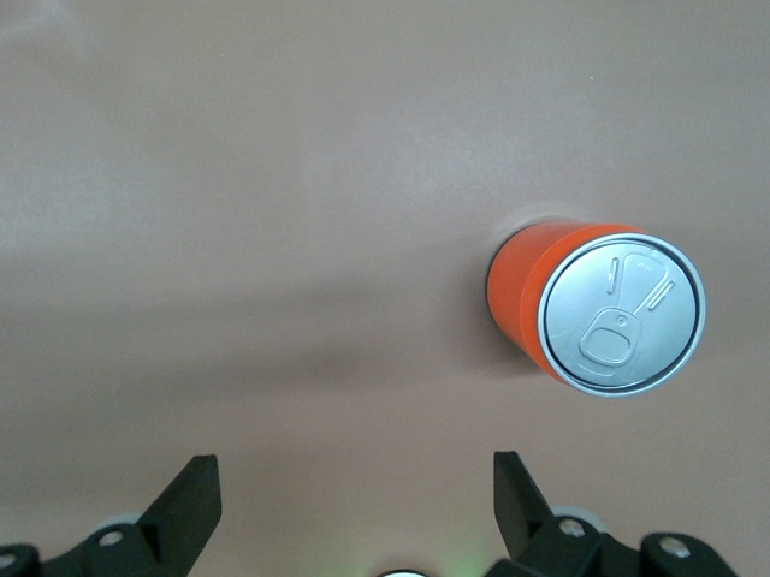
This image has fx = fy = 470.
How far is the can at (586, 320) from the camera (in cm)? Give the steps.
Physical span ≈ 16.4 cm
Edge pixels: (559, 378), (631, 226)
Span in the image = √((631 − 559)² + (378 − 226)²) = 168 px
Depth = focal length × physical span ÷ span in the image = 470 × 16.4 ÷ 168 = 45.9 cm
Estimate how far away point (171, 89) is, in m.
0.613
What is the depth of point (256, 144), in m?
0.624
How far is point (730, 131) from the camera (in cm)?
61.2
